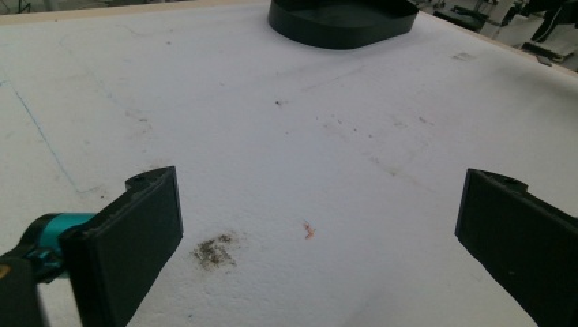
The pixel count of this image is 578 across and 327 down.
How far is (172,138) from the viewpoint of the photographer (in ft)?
0.719

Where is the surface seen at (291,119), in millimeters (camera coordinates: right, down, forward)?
(3, -39, 267)

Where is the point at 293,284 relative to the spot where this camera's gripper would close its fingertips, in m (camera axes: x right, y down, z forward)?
(-0.008, 0.056, 0.039)

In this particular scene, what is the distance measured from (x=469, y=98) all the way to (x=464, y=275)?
0.930 feet

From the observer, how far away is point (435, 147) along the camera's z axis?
0.902 ft

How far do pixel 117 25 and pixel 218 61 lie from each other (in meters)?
0.141

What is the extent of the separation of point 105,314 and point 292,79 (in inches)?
11.81

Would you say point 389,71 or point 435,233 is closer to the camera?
point 435,233

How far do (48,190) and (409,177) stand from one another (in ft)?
0.797

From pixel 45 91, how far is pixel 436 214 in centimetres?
31.4

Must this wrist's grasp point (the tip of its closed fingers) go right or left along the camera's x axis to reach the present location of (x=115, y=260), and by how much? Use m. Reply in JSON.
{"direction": "left", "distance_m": 0.047}

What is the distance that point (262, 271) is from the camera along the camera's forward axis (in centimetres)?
15.4

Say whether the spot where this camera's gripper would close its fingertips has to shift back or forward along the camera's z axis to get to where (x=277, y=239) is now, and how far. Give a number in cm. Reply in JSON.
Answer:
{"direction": "forward", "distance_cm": 5.8}

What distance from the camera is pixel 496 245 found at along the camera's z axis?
0.271 feet

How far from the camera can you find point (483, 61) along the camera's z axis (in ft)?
1.604

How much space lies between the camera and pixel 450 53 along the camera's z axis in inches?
19.00

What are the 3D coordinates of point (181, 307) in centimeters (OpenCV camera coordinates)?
(-4.8, 6.6, 13.4)

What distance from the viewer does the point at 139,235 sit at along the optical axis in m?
0.070

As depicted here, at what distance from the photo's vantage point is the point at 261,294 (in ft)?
0.474

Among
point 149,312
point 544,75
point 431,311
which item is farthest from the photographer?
point 544,75

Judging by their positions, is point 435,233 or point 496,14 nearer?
point 435,233

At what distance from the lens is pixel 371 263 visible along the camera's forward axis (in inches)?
6.64

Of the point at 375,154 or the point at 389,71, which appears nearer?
the point at 375,154

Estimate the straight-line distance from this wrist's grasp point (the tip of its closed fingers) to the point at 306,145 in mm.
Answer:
131

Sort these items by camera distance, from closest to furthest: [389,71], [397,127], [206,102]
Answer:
[206,102], [397,127], [389,71]

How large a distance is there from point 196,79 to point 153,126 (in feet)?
0.285

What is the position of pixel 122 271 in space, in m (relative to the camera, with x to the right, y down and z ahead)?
(-0.036, 0.023, 0.063)
